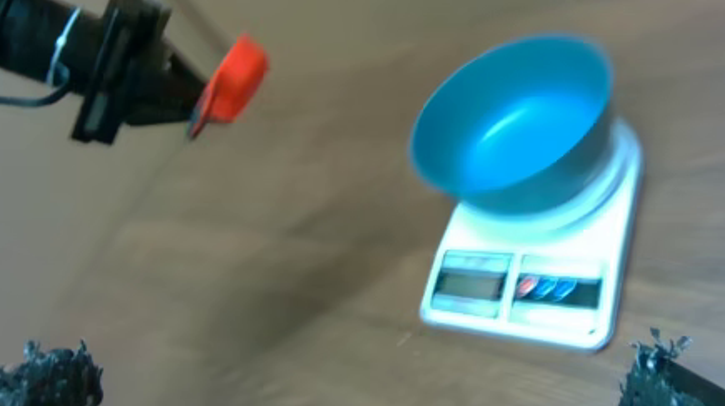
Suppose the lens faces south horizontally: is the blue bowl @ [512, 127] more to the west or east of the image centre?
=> west
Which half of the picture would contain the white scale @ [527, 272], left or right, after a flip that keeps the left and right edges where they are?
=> right
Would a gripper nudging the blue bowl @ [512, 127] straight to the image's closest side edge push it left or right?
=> right
